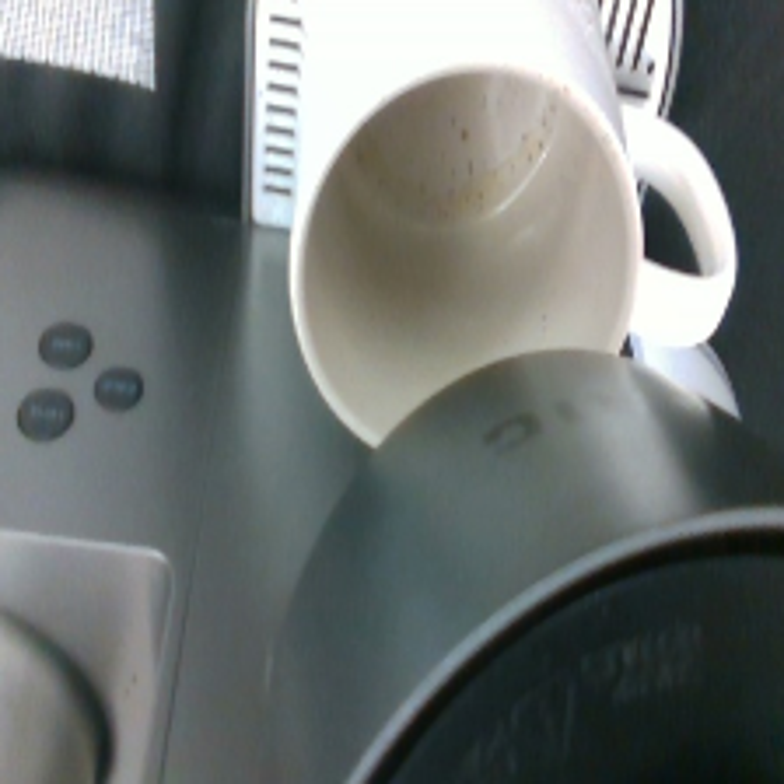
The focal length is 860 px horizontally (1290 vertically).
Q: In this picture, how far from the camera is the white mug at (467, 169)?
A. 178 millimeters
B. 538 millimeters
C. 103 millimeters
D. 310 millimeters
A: D
